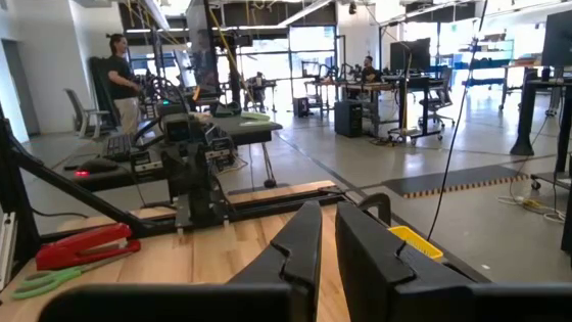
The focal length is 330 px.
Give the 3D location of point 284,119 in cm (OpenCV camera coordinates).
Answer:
(-2.0, -77.8, 616.8)

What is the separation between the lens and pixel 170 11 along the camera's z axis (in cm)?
596.1

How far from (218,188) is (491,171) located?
3.41m

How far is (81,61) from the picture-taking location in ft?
19.70

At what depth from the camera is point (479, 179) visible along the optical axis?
3161mm

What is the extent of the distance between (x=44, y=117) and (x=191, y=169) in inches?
270.90

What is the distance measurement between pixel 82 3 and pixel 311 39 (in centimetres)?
412.8

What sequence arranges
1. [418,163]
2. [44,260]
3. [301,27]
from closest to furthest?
[44,260]
[418,163]
[301,27]

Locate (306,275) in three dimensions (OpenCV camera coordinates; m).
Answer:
(0.004, 0.021, 0.062)

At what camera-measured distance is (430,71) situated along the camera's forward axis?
4.60 metres

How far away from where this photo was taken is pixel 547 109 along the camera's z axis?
4664mm

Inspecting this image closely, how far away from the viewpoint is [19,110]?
569.4 cm

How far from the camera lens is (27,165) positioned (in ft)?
2.23

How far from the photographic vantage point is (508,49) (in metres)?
4.87

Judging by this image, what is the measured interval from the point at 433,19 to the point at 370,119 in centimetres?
210.4

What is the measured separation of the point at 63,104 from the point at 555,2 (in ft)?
26.68

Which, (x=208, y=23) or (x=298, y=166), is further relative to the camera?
(x=298, y=166)

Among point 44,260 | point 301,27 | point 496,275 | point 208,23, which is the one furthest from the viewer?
point 301,27

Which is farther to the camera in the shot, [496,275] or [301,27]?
[301,27]

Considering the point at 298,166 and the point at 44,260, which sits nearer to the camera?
the point at 44,260

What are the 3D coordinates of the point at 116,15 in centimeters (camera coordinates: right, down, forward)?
(-305.7, -263.1, 606.1)

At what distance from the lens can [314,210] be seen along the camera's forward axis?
0.10 meters

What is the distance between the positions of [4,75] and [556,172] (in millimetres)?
7573
